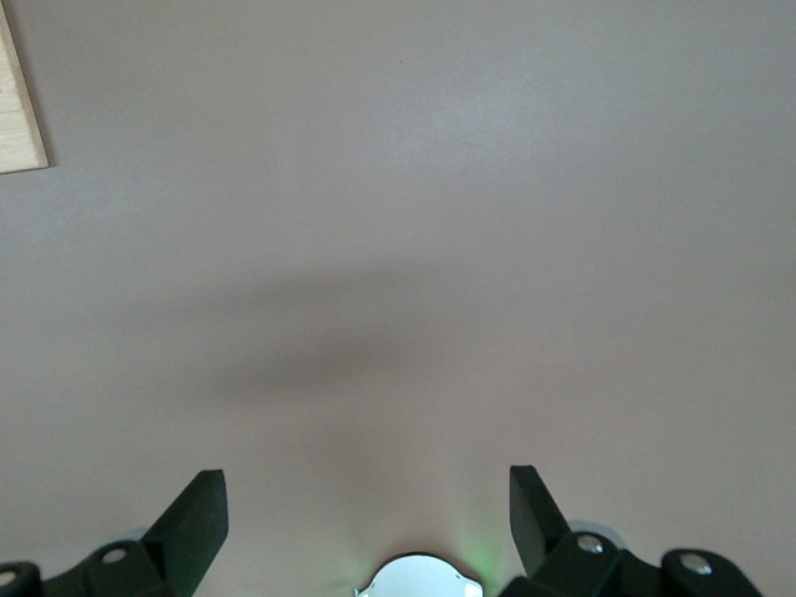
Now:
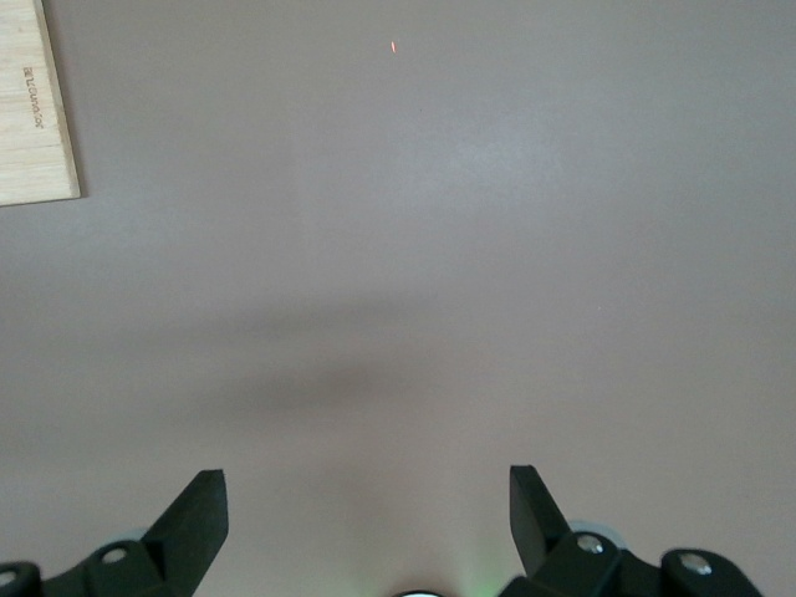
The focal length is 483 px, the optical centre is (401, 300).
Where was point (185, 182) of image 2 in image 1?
[157, 147]
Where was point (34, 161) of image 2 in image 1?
out of view
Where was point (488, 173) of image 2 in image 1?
[474, 127]
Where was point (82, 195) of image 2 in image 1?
[50, 165]
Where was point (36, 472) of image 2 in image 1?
[28, 448]
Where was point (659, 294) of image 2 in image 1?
[655, 250]
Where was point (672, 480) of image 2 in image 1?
[667, 439]
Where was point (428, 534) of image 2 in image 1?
[423, 498]
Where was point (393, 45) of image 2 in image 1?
out of view
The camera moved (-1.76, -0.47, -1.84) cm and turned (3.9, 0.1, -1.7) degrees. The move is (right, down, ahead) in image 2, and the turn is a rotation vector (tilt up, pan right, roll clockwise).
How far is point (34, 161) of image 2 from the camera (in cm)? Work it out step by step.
Same point in image 1: out of view, so can't triangulate
Estimated depth ≈ 59.6 cm
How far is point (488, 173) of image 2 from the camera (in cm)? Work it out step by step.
Same point in image 1: (474, 127)
Lens distortion: small
With the camera's turn undone = (474, 127) rotated by (-3.9, -0.1, 1.7) degrees = (476, 165)
Shift in x = 476 - 488 = -12 px
Pixels from centre = 476 - 401 = 75 px
Depth = (focal length · move right - pixels from centre · move ahead) / shift = (483 · (-1.76) - 75 · (-1.84)) / (-12) = (-850.08 - (-138)) / (-12) = -712.08 / (-12) = 59.3 cm
